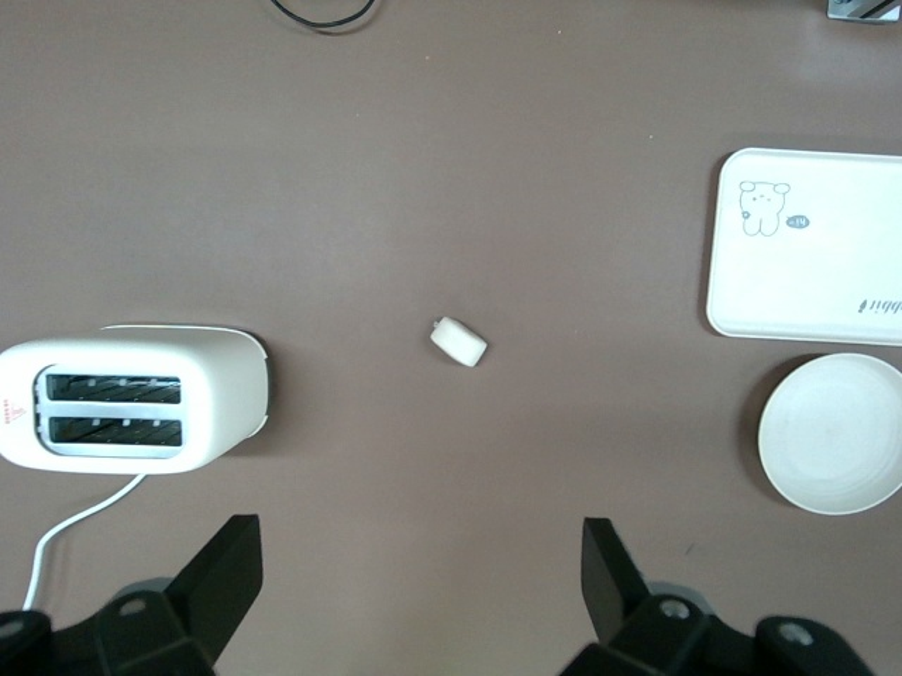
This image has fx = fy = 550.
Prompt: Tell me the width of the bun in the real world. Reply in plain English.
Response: Something like 4.2 cm.

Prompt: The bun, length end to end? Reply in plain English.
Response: Approximately 7.1 cm.

